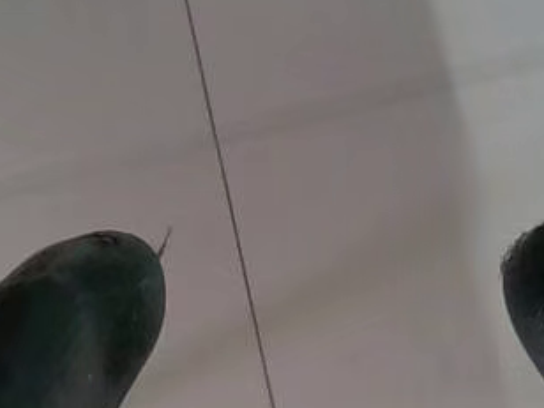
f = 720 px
As far as I can tell, the spot at pixel [290, 23] is 85.0 cm from the camera.
As far as I can tell, the spot at pixel [507, 115] is 79.6 cm from the camera.
As far as I can tell, the spot at pixel [274, 126] is 80.8 cm from the camera.
As far as I can tell, the spot at pixel [371, 105] is 81.2 cm from the camera.
As far as I can tell, the spot at pixel [237, 126] is 80.8 cm from the camera.
